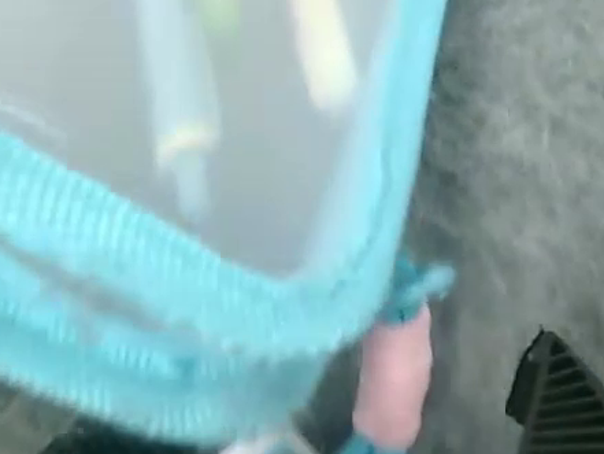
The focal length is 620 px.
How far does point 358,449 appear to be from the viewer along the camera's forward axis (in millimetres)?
155

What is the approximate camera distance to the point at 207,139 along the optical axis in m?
0.195

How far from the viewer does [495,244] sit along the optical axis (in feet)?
0.576

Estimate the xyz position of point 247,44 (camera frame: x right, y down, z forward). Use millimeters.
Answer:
(-18, -61, 207)

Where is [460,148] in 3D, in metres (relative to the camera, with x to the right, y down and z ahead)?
(0.046, -0.023, 0.181)

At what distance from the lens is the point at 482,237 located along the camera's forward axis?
17.6 cm

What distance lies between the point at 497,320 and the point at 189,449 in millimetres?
102

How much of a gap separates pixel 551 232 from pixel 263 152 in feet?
0.291

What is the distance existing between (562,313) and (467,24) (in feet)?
0.285

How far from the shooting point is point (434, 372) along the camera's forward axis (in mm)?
166

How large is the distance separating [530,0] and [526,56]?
0.018m

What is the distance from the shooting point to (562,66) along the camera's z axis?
17.8cm

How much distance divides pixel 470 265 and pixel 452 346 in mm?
24

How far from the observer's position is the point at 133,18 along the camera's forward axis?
204 millimetres

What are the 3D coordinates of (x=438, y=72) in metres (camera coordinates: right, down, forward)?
(0.040, -0.046, 0.183)

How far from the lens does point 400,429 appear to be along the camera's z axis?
5.88 inches

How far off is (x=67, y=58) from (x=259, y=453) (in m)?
0.135

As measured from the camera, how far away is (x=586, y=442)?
3.63 inches
